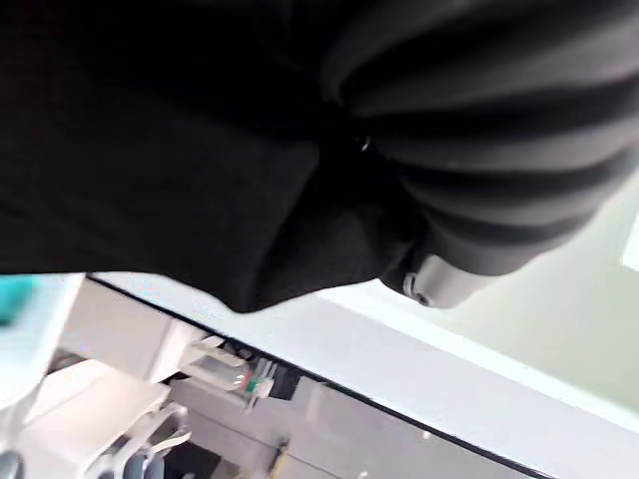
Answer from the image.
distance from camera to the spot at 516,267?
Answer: Around 0.069 m
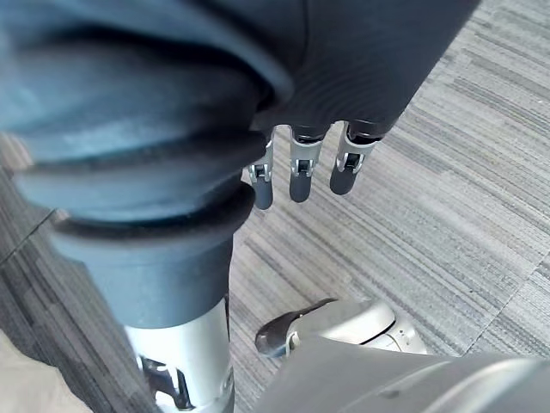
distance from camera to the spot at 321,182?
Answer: Around 0.564 m
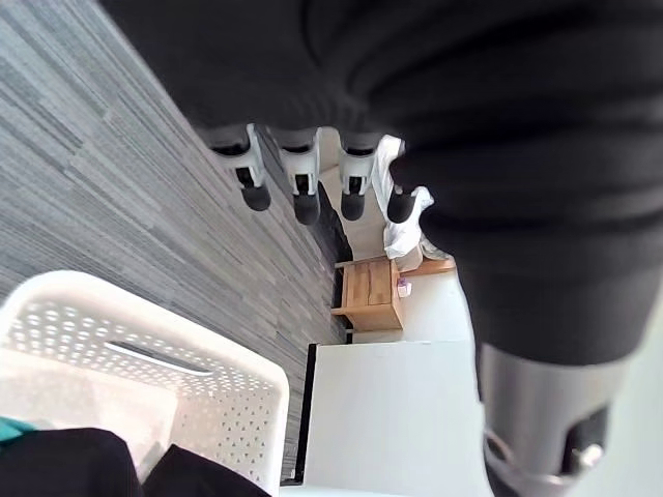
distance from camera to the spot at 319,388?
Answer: Around 1.607 m
